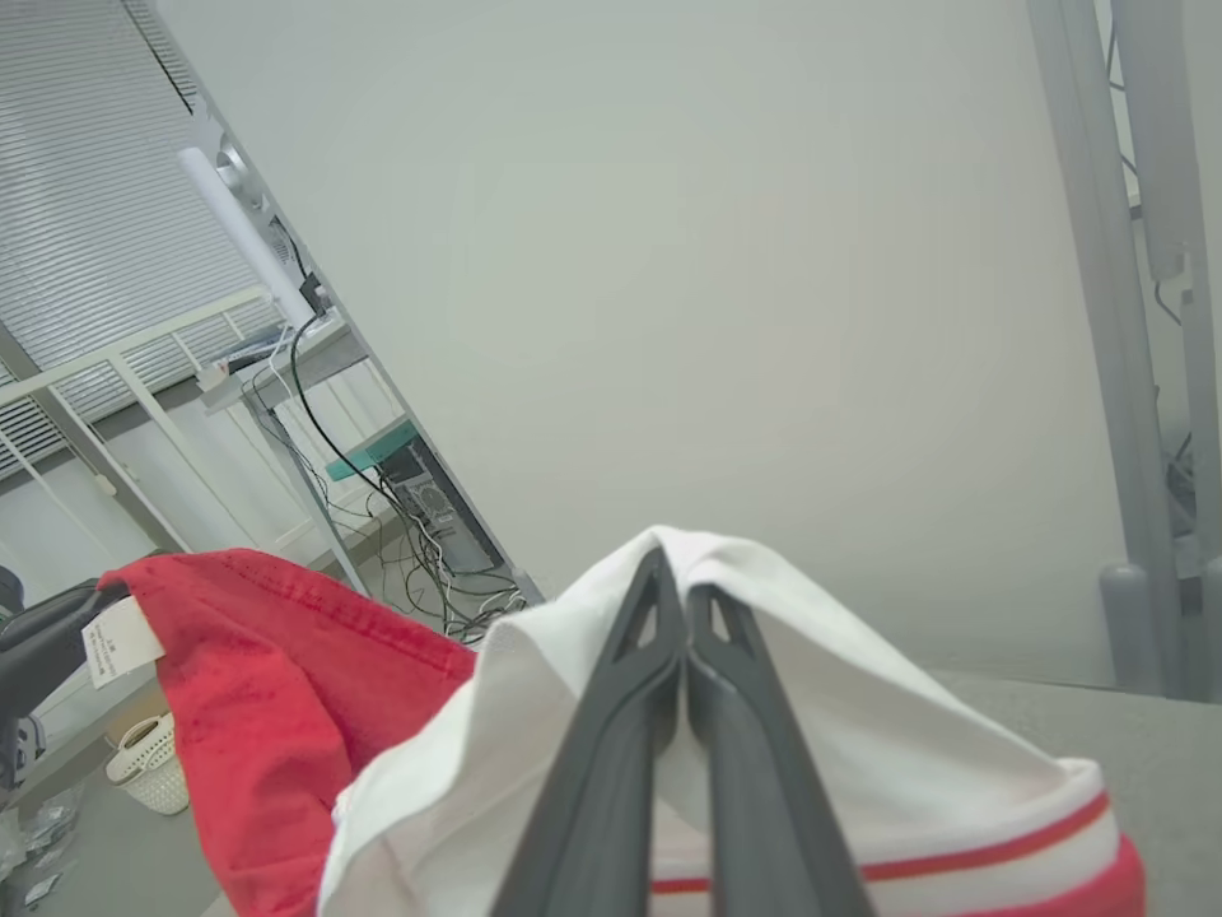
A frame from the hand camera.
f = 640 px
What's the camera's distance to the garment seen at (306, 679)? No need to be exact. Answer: 25 cm
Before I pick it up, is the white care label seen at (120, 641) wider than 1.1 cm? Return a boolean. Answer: true
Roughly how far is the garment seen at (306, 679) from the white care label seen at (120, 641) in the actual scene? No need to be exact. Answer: 7 cm
